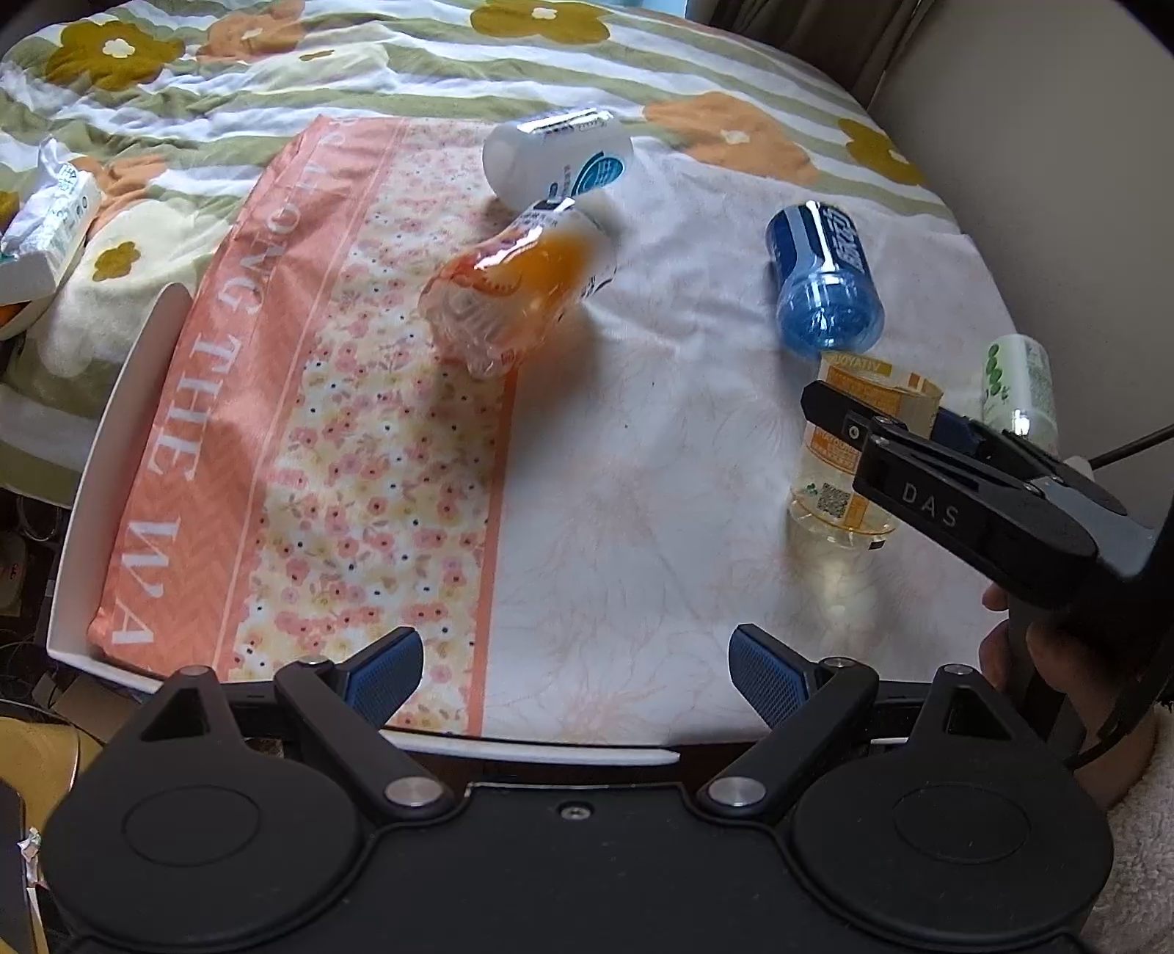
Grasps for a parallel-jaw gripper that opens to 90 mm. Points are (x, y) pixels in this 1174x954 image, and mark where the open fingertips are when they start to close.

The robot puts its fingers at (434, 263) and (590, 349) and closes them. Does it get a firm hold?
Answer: Yes

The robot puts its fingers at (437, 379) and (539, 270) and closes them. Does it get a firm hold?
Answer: No

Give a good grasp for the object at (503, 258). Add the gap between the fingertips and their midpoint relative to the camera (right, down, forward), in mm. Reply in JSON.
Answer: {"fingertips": [[467, 242], [606, 335]], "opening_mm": 88, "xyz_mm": [-20, -108, 248]}

